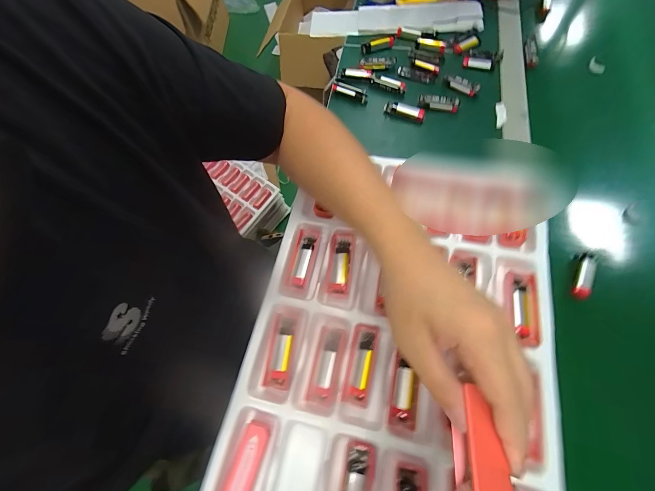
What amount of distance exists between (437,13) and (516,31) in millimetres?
163

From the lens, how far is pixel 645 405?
1002mm

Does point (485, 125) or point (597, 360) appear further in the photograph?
point (597, 360)

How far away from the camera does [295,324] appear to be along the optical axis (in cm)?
34.3

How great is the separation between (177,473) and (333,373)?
0.328 metres

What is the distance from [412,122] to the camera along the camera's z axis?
508 millimetres

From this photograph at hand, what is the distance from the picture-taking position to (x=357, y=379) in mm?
316

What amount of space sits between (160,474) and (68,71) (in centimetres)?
54.0

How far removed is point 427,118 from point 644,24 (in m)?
1.027

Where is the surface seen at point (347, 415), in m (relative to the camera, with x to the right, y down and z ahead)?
(0.021, 0.180, 0.315)

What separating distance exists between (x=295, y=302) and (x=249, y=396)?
109 millimetres

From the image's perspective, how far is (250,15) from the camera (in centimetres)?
212.4

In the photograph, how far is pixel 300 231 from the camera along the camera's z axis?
0.385 meters

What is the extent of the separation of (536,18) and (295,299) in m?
0.803

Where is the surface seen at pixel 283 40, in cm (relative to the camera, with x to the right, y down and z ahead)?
(-19.2, -89.2, 129.6)

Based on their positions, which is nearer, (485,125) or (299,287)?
(299,287)

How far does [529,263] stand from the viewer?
0.346 meters

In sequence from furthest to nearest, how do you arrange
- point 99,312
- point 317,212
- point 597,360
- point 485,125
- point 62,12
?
point 597,360 → point 485,125 → point 317,212 → point 99,312 → point 62,12

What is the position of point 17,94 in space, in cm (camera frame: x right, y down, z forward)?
(-18.8, -9.1, 18.0)

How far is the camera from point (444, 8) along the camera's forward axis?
2.046 feet

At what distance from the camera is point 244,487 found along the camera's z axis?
0.284 meters

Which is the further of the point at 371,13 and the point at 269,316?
the point at 371,13

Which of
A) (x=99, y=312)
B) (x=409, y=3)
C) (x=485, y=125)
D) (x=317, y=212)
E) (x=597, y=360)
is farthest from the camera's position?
(x=597, y=360)
